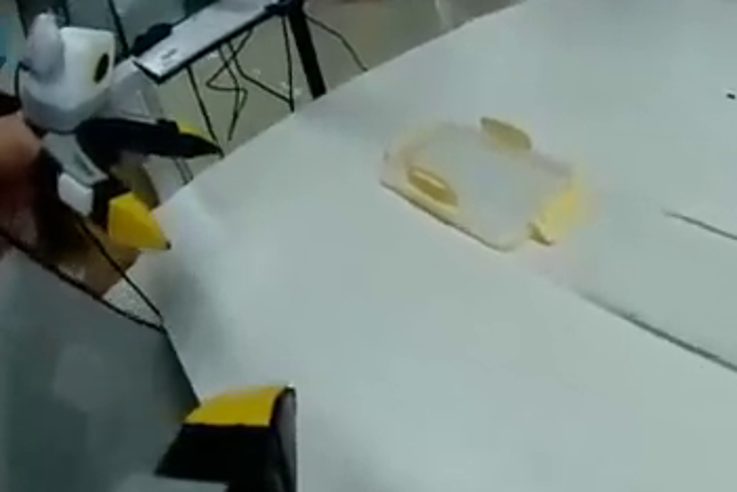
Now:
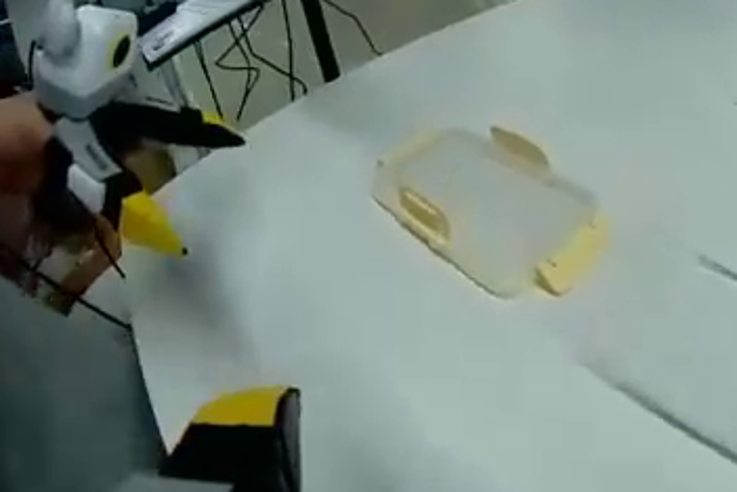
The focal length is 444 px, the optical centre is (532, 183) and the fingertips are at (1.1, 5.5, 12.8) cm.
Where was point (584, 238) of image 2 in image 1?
[566, 200]
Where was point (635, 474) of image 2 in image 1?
[631, 375]
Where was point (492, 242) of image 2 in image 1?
[491, 208]
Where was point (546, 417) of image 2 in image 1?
[550, 337]
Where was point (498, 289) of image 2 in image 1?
[499, 244]
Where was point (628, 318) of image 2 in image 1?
[610, 259]
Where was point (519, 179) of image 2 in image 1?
[505, 160]
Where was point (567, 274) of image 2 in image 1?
[556, 229]
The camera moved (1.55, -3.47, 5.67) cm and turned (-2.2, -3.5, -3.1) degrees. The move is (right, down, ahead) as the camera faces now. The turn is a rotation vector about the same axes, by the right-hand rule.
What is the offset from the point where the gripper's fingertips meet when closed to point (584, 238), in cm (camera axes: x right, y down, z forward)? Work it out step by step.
Match in image 1: (566, 200)
Lens distortion: small
Without the rotation = (566, 200) rotated by (2.2, 3.5, 3.1) degrees = (593, 186)
Shift in y = 186 - 238 = -52 px
Pixels from centre = 186 - 183 = 3 px
Depth = (focal length * move down - pixels from centre * move ahead) / shift = (444 * (-3.47) - 3 * 5.67) / (-52) = (-1540.68 - 17.01) / (-52) = -1557.69 / (-52) = 30.0 cm
Right of the camera = (x - centre x) * depth / focal length = (584 - 532) * 30.0 / 444 = 3.5 cm
Down from the camera = (y - centre y) * depth / focal length = (238 - 183) * 30.0 / 444 = 3.7 cm
From the fingertips = (right, down, depth) - fingertips = (3.5, 3.7, 30.0) - (1.1, 5.5, 12.8) = (2.4, -1.8, 17.2) cm
Between the fingers? no
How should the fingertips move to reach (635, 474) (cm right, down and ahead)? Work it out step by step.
Match in image 1: (631, 375)
Lens distortion: too large to triangulate
Estimated depth: about 17.8 cm
Right of the camera: about 5.0 cm
Down from the camera: about 14.1 cm
From the fingertips = (right, down, depth) - fingertips = (5.0, 14.1, 17.8) - (1.1, 5.5, 12.8) = (3.9, 8.6, 5.0) cm
Between the fingers? no
